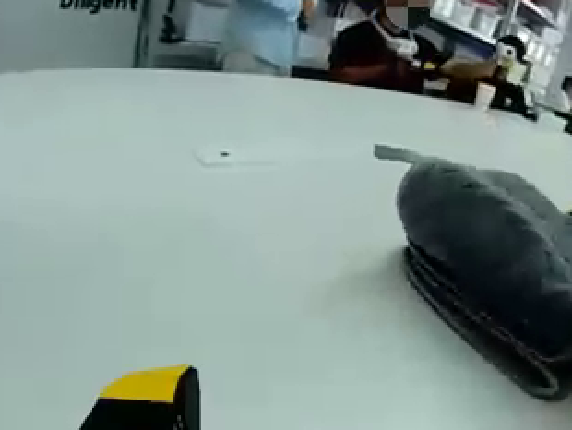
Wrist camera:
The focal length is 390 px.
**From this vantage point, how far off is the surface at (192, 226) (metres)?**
The surface at (192, 226) has a depth from the camera of 0.29 metres.

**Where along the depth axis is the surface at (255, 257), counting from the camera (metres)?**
The depth of the surface at (255, 257) is 0.27 metres.

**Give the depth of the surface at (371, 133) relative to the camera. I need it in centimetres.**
The estimated depth of the surface at (371, 133) from the camera is 62 centimetres.

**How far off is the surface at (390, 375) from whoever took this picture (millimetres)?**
Along the camera's viewing axis, the surface at (390, 375) is 183 millimetres out.

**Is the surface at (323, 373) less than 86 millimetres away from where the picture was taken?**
no

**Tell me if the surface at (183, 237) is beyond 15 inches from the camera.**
no

